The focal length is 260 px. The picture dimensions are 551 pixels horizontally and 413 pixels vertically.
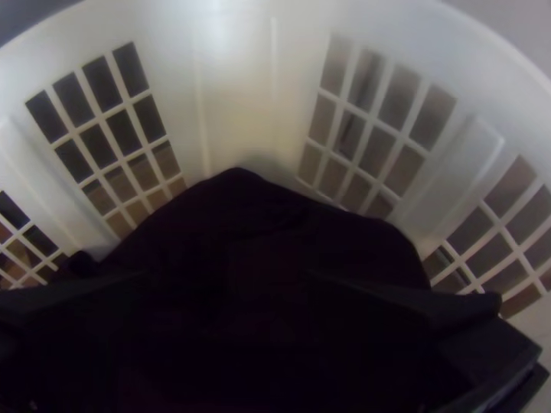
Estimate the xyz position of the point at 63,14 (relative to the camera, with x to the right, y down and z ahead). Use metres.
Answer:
(-0.118, -0.119, 0.086)

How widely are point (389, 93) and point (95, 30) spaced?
0.596 feet

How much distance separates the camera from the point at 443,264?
0.160 meters

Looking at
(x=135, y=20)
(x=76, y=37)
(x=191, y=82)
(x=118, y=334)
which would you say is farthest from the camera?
(x=191, y=82)

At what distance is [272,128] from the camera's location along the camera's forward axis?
0.699ft

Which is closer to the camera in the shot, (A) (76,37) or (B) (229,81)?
(A) (76,37)

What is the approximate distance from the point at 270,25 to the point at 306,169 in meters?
0.116

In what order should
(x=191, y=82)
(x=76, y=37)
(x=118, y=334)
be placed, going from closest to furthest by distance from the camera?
(x=118, y=334) → (x=76, y=37) → (x=191, y=82)

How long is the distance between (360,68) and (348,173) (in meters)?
0.077

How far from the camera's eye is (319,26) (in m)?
0.135

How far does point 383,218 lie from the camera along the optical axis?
185mm

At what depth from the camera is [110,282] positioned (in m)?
0.069

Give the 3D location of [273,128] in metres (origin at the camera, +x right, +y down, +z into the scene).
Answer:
(0.000, -0.065, 0.212)

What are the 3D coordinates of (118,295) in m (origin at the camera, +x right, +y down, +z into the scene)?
(-0.051, 0.030, 0.073)

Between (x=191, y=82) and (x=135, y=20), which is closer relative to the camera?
(x=135, y=20)

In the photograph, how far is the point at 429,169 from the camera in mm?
138

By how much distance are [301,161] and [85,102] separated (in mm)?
169

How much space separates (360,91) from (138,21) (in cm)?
14.8

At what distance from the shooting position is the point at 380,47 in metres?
0.120

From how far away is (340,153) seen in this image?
7.22 inches

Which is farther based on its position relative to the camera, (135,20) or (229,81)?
(229,81)

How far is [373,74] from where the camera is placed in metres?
0.134

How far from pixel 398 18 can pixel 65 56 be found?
0.193m
